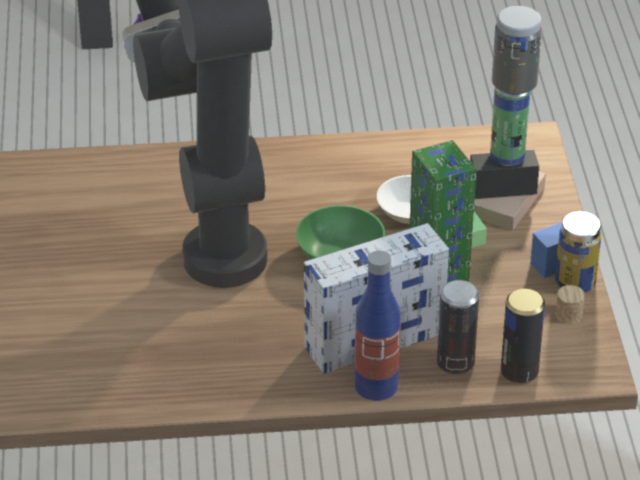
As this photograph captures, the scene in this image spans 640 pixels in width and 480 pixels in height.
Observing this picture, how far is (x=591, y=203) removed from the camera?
14.998 feet

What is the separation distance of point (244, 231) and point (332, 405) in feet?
1.044

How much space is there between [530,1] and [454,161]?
2.432m

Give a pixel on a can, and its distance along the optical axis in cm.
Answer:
[522, 336], 274.5 cm

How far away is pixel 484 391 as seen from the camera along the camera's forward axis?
110.03 inches

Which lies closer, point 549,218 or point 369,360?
point 369,360

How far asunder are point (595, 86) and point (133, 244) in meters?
2.138

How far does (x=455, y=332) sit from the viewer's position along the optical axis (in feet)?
9.071

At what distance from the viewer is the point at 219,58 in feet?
8.750

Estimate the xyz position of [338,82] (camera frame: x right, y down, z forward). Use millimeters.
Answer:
(45, -381, 4930)

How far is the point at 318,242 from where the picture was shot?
3.030 metres

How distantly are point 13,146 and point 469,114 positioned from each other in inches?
42.31

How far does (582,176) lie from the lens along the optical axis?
15.246 ft

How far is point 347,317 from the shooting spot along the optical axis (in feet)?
9.098

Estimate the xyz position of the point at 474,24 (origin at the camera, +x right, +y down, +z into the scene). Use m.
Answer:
(0.389, -0.542, 5.123)

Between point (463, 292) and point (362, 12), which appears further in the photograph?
point (362, 12)

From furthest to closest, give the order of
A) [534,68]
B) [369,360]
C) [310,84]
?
[310,84], [534,68], [369,360]

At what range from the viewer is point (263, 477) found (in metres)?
3.925
